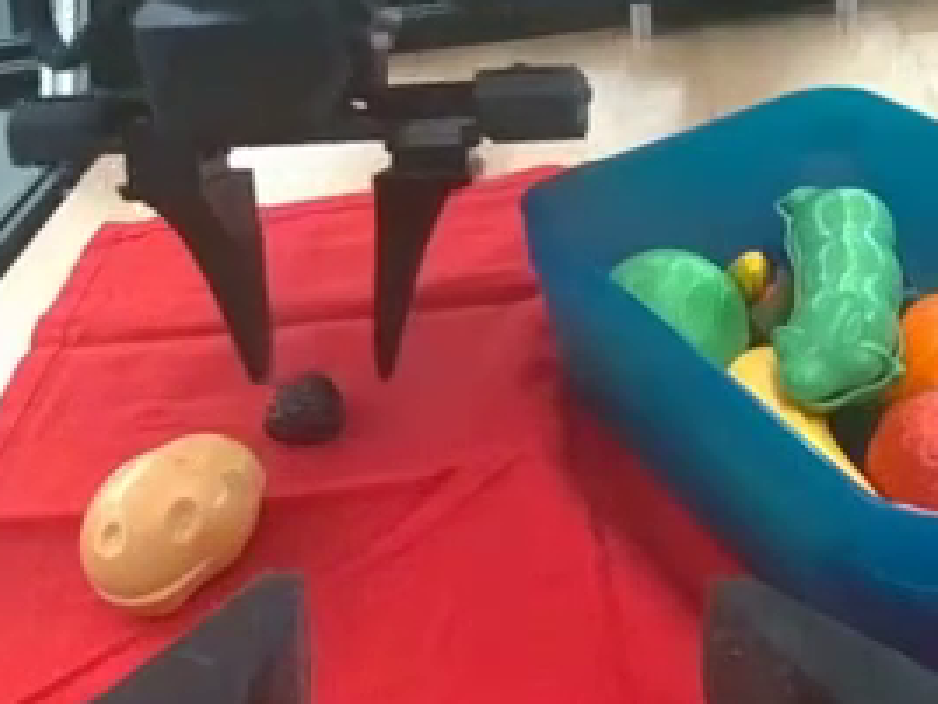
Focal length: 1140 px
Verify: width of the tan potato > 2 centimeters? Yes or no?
yes

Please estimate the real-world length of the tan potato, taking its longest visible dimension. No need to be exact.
It's 6 centimeters long.

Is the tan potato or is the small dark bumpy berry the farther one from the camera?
My answer is the small dark bumpy berry.

